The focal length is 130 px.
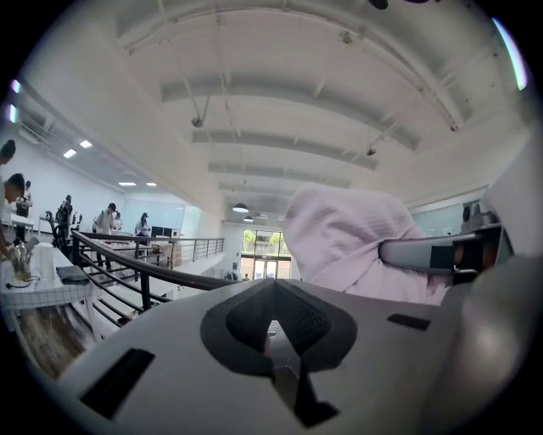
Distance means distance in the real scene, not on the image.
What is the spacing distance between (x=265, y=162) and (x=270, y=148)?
82.6 cm

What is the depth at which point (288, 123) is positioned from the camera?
8.017 ft

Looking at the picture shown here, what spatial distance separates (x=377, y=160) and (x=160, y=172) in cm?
554.8

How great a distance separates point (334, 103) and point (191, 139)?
3.394m

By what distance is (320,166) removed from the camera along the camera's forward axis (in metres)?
3.942

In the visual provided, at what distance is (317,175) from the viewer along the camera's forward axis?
4.530 meters

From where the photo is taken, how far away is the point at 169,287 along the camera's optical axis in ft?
8.122

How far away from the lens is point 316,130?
8.279ft

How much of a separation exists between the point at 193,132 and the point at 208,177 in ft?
5.816

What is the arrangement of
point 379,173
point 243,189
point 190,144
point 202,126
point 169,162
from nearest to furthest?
point 202,126
point 169,162
point 190,144
point 379,173
point 243,189

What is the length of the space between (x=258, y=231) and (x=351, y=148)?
509.2 cm

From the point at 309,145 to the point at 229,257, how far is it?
589.8cm

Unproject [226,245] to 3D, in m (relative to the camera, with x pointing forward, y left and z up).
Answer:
(6.103, 2.377, -1.446)

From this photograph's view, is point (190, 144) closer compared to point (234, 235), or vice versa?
point (190, 144)

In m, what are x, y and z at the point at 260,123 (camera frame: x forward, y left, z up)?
(2.499, 0.305, 2.077)

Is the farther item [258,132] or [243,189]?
[243,189]

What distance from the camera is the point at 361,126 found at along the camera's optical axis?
1.848 metres

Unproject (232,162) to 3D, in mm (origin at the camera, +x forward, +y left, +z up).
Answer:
(4005, 1366, 1796)

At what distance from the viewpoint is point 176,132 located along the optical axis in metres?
2.151

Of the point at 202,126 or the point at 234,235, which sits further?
the point at 234,235

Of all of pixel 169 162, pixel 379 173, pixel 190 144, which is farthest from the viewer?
pixel 379 173

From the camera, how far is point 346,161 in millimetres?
3254

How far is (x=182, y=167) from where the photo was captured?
277.1 centimetres
